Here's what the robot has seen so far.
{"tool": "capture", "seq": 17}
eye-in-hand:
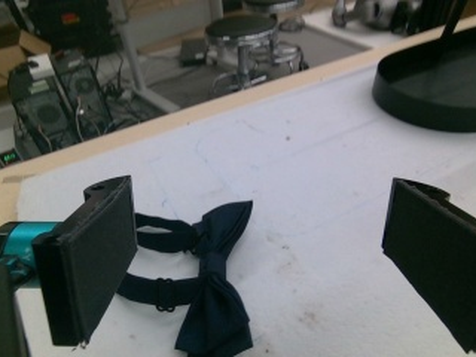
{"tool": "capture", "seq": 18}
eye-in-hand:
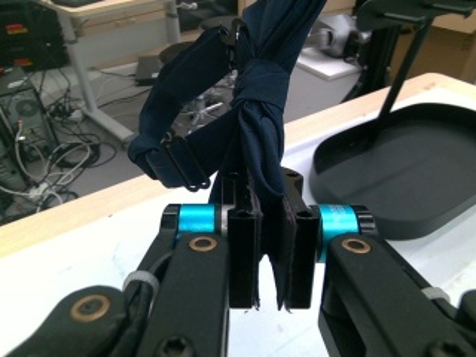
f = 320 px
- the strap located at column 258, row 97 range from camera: 9.9 cm
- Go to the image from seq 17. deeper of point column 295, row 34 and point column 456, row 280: point column 295, row 34
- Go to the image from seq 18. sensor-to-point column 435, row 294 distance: 6.3 cm
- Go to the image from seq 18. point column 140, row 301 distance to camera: 6.1 cm
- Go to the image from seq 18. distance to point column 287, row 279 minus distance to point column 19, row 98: -123.8 cm
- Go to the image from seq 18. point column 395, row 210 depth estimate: 35.5 cm
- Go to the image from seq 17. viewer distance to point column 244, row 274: 23.3 cm
